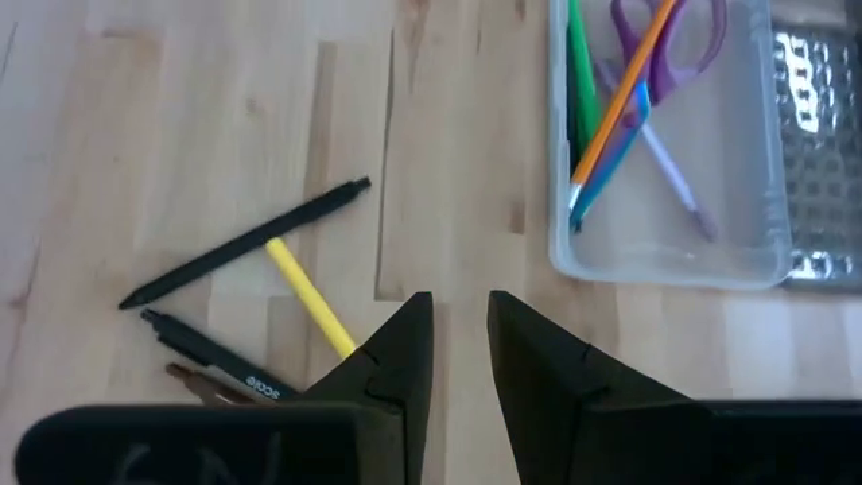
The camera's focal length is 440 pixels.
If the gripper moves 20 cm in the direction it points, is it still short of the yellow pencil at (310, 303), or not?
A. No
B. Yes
A
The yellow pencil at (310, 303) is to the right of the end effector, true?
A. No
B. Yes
A
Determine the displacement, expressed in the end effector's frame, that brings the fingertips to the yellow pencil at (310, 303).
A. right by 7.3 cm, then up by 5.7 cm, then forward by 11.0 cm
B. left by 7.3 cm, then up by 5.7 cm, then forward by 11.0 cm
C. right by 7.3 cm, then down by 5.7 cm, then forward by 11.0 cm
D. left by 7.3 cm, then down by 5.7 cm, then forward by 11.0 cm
D
